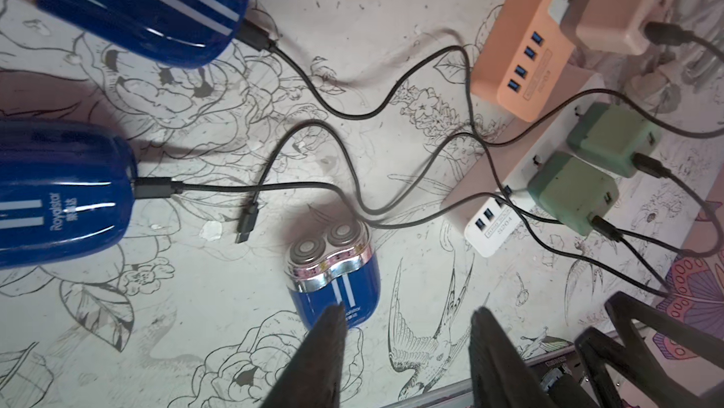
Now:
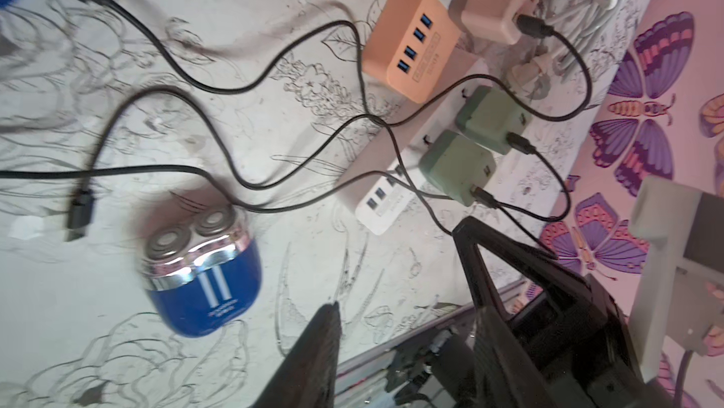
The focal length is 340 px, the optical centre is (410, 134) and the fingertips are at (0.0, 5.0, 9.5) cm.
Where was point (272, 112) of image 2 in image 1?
[389, 134]
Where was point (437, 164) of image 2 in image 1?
[548, 187]
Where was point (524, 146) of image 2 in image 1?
[655, 169]
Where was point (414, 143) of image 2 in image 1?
[523, 164]
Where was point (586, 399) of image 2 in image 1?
out of view
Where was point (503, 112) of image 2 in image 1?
[628, 130]
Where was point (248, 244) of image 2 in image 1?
[370, 257]
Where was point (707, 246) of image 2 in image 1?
out of view
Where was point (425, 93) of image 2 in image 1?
[535, 111]
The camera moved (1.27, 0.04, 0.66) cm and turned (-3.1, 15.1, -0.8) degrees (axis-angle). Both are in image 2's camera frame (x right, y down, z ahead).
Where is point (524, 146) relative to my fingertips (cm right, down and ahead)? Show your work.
In image 1: (655, 169)
Lens distortion: small
Corrected for the turn = (655, 169) rotated by (3.1, -15.1, 0.8) degrees = (537, 149)
Disparity in x = 537 - 524 = 13 px
Pixels from centre = 537 - 410 = 127 px
Depth = (focal length * move right - pixels from centre * move ahead) / disparity = (340 * 1.27 - 127 * 0.66) / 13 = (431.8 - 83.82) / 13 = 347.98 / 13 = 26.8 cm
Right of the camera = (x - centre x) * depth / focal length = (524 - 410) * 26.8 / 340 = 9.0 cm
Down from the camera = (y - centre y) * depth / focal length = (146 - 134) * 26.8 / 340 = 0.9 cm
Offset = (right, down, depth) - fingertips = (9.0, 0.9, 26.8) - (0.0, 5.0, 9.5) = (9.0, -4.1, 17.3) cm
Would closing now pinch that exact spot? no
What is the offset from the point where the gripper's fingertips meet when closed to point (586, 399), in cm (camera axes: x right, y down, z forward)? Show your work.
In image 1: out of view, so can't triangulate
Depth ≈ 14.3 cm
Right of the camera ≈ 7.5 cm
Down from the camera ≈ 10.5 cm
Offset = (right, down, depth) - fingertips = (7.5, 10.5, 14.3) - (0.0, 5.0, 9.5) = (7.5, 5.5, 4.8) cm
Would closing now pinch that exact spot? no
